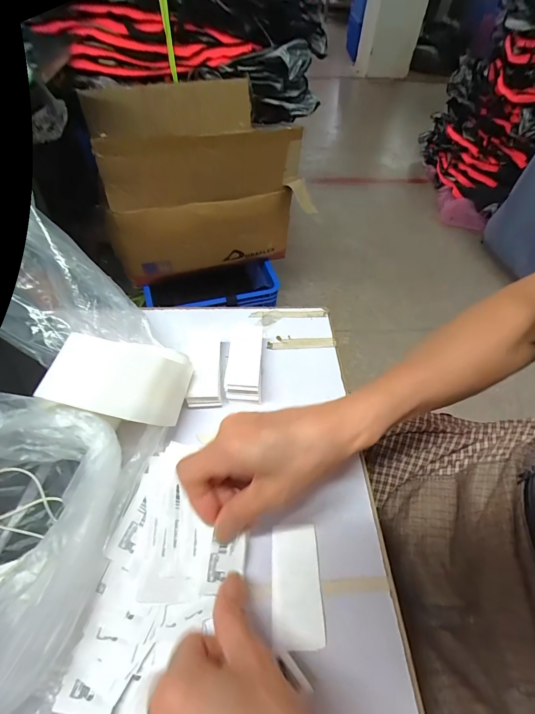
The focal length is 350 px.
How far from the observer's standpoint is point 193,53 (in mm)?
1099

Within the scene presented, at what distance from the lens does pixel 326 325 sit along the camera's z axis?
0.400 m

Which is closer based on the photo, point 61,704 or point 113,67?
point 61,704

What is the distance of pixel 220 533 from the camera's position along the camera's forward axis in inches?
9.33

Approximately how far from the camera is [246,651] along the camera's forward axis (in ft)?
0.580

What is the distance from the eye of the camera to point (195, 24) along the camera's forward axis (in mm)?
1055

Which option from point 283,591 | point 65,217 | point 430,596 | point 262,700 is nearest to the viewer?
point 262,700

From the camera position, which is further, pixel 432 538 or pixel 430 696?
pixel 432 538

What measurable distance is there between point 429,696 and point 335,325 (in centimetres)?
112.3

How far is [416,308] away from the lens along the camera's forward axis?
6.613ft

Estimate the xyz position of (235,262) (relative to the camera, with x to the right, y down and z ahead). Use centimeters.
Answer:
(-10.0, -30.0, 110.6)

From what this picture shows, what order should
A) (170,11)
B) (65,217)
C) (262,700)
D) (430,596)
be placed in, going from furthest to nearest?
(65,217) > (170,11) > (430,596) > (262,700)

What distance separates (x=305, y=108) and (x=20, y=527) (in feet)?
4.675

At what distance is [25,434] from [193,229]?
2.702 ft

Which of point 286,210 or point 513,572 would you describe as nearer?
point 513,572

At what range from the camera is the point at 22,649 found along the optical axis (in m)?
0.165

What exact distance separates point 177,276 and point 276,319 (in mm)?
754

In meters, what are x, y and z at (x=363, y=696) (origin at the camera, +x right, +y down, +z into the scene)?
(0.061, 0.215, 0.221)

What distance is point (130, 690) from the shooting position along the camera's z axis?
0.207m

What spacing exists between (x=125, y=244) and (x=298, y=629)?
0.955 metres

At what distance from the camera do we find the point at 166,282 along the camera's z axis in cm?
107.7

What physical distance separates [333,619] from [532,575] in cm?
14.5

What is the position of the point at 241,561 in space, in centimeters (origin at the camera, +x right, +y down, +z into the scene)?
(-1.9, 14.9, 25.3)
